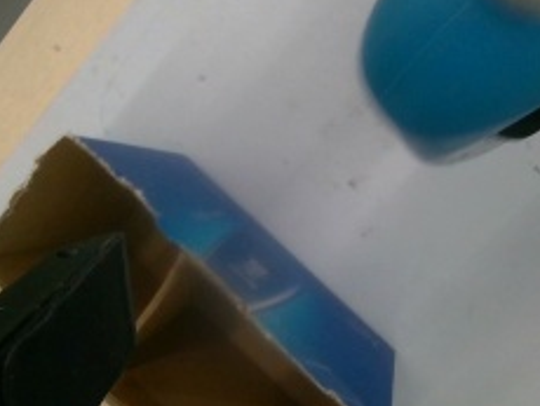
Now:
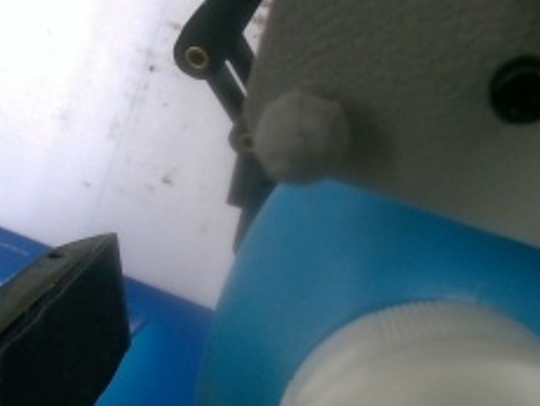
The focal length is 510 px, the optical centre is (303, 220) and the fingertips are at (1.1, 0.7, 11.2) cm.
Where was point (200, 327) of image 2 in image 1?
[340, 316]
